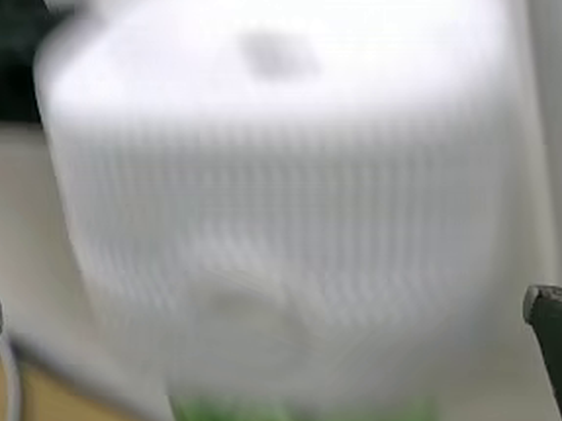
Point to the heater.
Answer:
(279,179)

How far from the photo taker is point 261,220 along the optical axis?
9.2 cm

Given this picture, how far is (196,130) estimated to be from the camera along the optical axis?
0.292 feet

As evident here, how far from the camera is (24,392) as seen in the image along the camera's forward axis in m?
0.40

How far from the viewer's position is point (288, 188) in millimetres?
89

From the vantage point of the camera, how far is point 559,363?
9.8cm

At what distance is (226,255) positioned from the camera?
0.10m

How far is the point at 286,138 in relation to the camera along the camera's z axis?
0.09 meters

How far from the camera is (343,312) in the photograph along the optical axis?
0.10 meters
